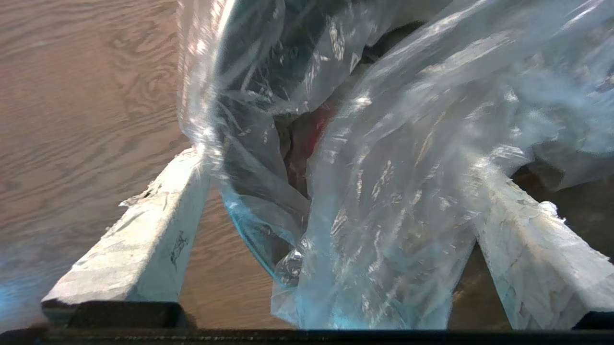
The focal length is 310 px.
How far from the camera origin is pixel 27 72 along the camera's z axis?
45.7cm

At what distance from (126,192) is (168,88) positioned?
0.176 meters

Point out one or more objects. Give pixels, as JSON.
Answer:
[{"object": "trash bag", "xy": [383, 182]}]

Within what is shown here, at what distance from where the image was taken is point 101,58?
0.444 metres

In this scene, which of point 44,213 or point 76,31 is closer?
point 76,31

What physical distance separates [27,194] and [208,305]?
347 mm

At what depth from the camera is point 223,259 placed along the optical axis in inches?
19.28

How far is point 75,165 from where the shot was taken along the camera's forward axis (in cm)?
48.1

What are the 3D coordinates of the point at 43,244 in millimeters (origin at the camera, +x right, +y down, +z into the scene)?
(-449, 118, 520)

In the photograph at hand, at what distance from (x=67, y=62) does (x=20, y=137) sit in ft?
0.481

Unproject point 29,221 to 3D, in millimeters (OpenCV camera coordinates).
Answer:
(-465, 77, 512)

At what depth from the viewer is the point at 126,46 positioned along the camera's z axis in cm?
43.7

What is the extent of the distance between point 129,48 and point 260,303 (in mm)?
431

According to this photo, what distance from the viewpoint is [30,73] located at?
45.7 centimetres

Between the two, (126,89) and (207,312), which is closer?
(126,89)

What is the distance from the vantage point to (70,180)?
1.597 ft

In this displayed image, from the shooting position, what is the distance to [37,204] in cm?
50.3
